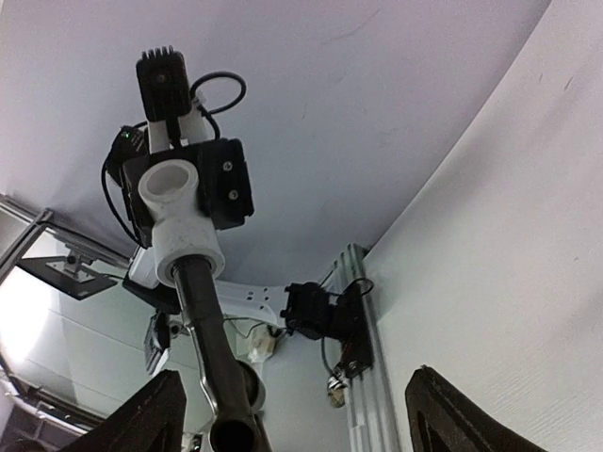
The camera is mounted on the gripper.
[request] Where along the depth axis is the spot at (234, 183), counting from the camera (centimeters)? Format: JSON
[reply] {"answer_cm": 23.5}
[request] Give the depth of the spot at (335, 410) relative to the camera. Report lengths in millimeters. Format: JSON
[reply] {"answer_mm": 549}
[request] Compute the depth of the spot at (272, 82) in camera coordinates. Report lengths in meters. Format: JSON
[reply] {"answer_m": 0.517}
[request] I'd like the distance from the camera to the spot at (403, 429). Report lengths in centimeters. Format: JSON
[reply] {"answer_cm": 38.6}
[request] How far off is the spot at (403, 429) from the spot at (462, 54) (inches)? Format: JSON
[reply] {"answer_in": 24.2}
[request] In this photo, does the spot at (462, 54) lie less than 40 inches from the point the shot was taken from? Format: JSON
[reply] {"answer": true}
